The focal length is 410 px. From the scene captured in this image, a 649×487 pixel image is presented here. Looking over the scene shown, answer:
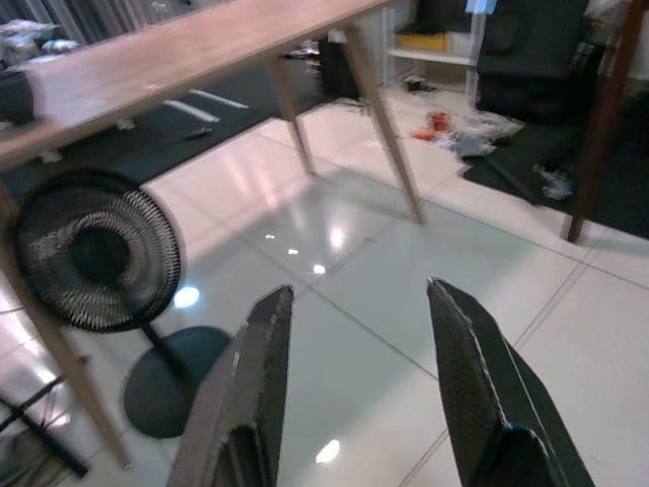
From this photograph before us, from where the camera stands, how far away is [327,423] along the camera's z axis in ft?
2.88

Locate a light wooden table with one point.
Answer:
(173,50)

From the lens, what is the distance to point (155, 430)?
915 mm

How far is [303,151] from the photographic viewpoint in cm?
160.4

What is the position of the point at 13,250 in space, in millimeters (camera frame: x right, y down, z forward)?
(-507, 15, 661)

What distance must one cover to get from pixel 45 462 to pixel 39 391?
24.1 centimetres

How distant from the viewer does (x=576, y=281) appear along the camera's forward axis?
41.67 inches

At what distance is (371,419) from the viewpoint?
0.87 meters

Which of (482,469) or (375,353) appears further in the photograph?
(375,353)

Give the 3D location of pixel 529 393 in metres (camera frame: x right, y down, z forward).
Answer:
(0.035, 0.026, 0.071)

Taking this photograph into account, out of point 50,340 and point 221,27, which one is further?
point 221,27

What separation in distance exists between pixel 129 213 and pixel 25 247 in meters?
0.18

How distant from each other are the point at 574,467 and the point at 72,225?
2.713 ft

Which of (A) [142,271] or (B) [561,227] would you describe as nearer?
(A) [142,271]

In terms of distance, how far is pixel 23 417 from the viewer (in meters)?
0.90

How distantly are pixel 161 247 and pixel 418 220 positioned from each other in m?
0.81

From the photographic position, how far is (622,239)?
3.747 ft

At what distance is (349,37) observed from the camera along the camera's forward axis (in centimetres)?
96.8
